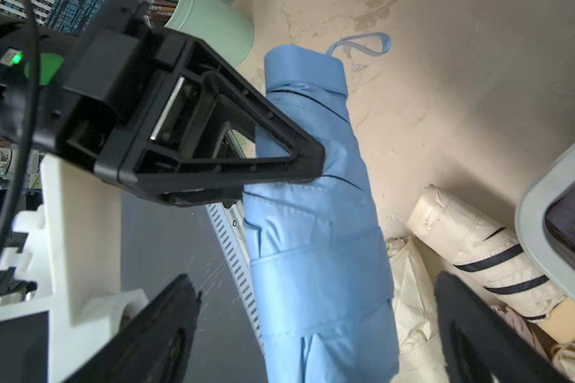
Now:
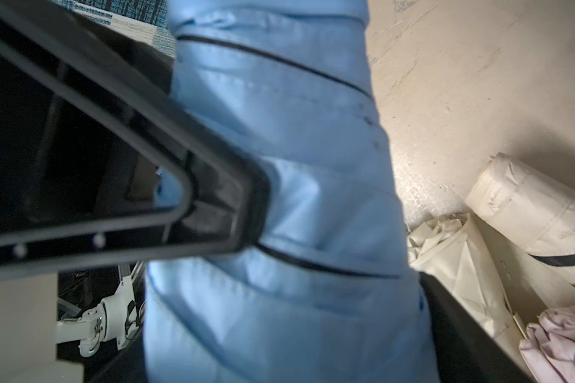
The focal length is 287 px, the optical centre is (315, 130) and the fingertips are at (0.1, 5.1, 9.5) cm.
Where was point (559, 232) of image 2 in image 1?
[472, 243]
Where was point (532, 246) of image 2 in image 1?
[455, 257]
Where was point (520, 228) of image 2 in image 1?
[447, 243]
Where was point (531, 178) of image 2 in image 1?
[453, 202]
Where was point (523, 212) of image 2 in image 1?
[448, 229]
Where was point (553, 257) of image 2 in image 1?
[469, 264]
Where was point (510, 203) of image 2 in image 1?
[439, 222]
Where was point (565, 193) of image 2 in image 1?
[475, 213]
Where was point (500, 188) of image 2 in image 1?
[431, 211]
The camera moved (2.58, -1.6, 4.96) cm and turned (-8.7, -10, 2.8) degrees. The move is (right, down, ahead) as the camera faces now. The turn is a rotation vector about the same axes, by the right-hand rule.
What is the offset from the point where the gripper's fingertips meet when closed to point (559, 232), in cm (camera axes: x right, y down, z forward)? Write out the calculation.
Match in image 1: (472, 243)
Lens distortion: small, but non-square pixels can throw off triangulation
Depth ≈ 20.0 cm
Right of the camera ≈ 17.1 cm
Down from the camera ≈ 6.7 cm
Offset = (right, down, depth) − fingertips = (17.1, 6.7, 20.0) − (0.1, 5.1, 9.5) = (17.0, 1.6, 10.5) cm
If I closed now, would that point be between the fingertips? no
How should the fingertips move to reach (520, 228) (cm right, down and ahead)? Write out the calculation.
Match in image 1: (447, 243)
Lens distortion: small, but non-square pixels can throw off triangulation
Depth ≈ 21.7 cm
Right of the camera ≈ 15.6 cm
Down from the camera ≈ 6.9 cm
Offset = (right, down, depth) − fingertips = (15.6, 6.9, 21.7) − (0.1, 5.1, 9.5) = (15.5, 1.8, 12.2) cm
If I closed now, would that point be between the fingertips? no
